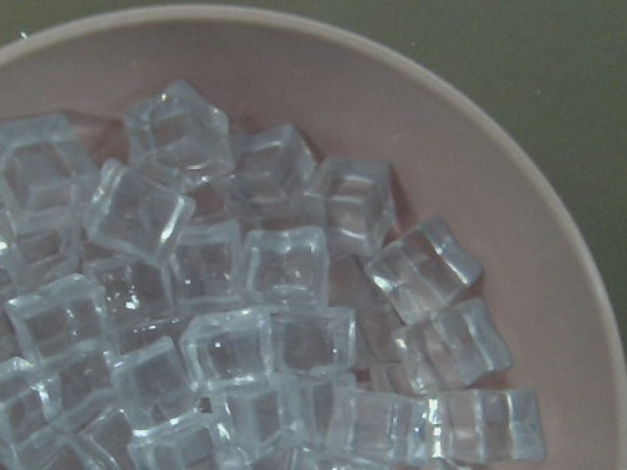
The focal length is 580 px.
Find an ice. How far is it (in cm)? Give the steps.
Position in the image: (423, 270)
Edges: (388, 299), (458, 244)
Apparent span = √((458 - 388)² + (299 - 244)²) = 89 px
Real span ≈ 3.0 cm
Depth = focal length × real span / apparent span = 580 × 3.0 / 89 = 19.6 cm
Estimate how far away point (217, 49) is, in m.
0.18
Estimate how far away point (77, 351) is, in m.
0.18
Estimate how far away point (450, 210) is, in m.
0.20
